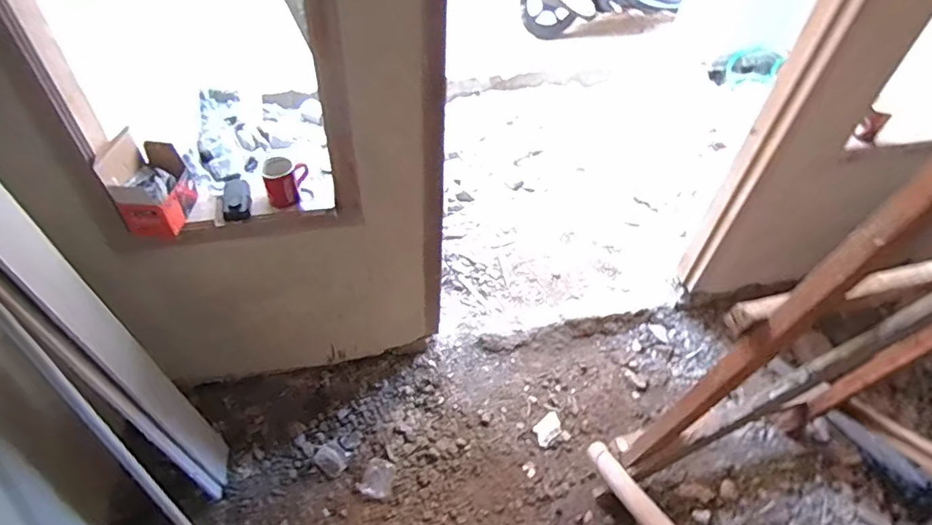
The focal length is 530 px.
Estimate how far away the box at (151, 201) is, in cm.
100.1
